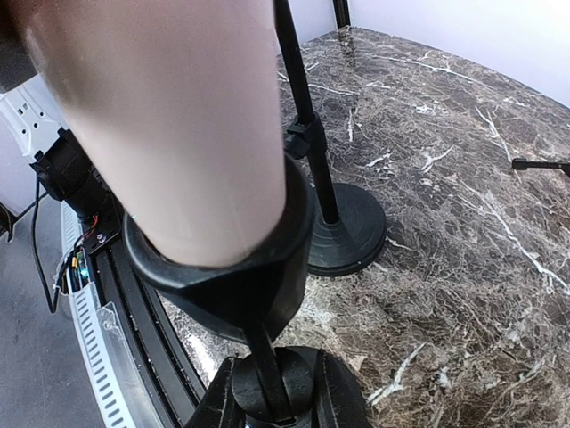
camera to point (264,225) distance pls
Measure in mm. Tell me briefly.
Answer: The camera sees point (264,225) at a depth of 59 mm.
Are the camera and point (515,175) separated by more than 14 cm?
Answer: yes
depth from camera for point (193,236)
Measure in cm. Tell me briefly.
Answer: Point (193,236) appears at a camera distance of 5.4 cm.
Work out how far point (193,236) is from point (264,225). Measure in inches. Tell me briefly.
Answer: The distance separating point (193,236) and point (264,225) is roughly 0.6 in.
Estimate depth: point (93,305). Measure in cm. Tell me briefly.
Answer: Seen from the camera, point (93,305) lies at a depth of 33.3 cm.
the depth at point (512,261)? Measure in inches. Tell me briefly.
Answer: Along the camera's viewing axis, point (512,261) is 9.8 in out.
